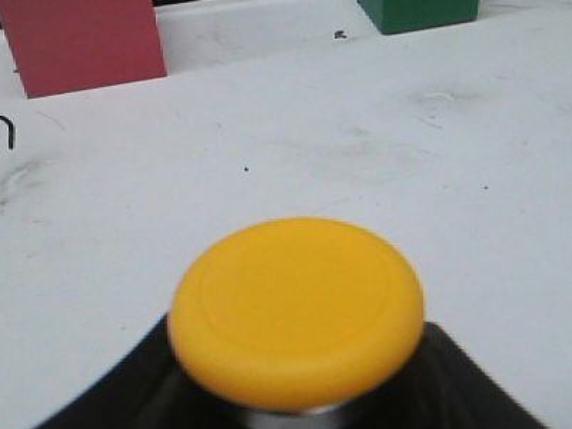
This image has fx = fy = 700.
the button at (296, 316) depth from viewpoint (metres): 0.100
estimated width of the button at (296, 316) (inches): 1.5
